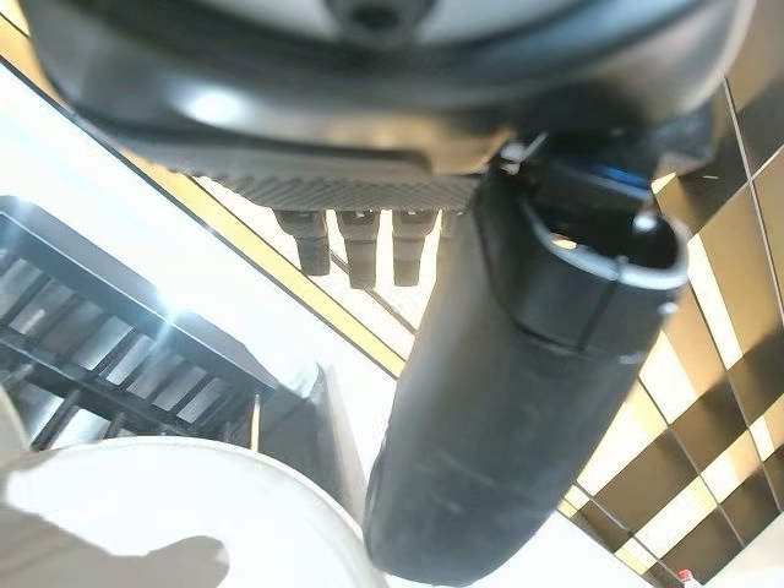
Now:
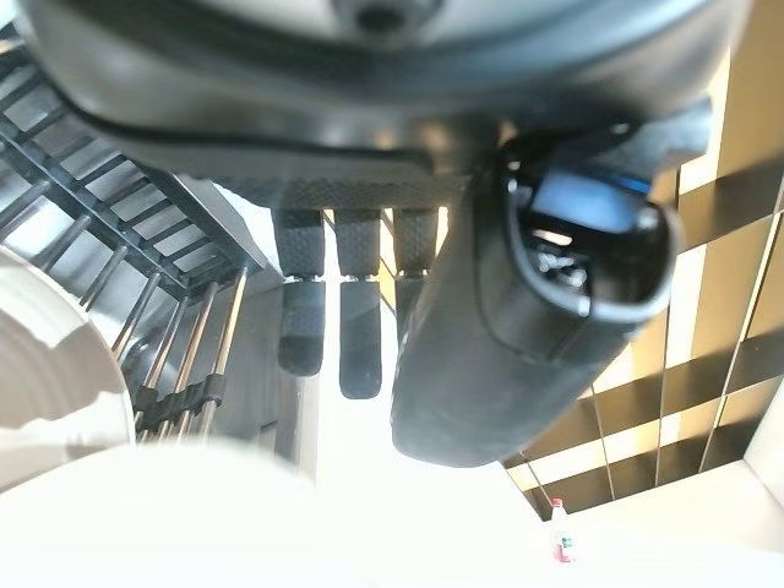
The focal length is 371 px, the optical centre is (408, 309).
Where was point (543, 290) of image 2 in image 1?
moved
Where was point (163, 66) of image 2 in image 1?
on the gripper
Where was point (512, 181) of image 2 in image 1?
moved
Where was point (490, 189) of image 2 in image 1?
on the gripper
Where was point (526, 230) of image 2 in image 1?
on the gripper
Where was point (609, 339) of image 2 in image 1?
on the gripper
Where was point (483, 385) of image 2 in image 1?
on the gripper
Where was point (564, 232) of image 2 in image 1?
moved
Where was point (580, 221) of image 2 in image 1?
moved
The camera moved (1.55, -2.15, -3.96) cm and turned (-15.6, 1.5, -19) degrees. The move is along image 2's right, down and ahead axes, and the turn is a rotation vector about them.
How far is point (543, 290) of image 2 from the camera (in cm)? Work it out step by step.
Match in image 1: it moved, so can't triangulate
Depth ≈ 4.8 cm
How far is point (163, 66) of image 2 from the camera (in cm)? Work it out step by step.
Match in image 1: it moves with the camera, so can't triangulate
Depth ≈ 4.4 cm
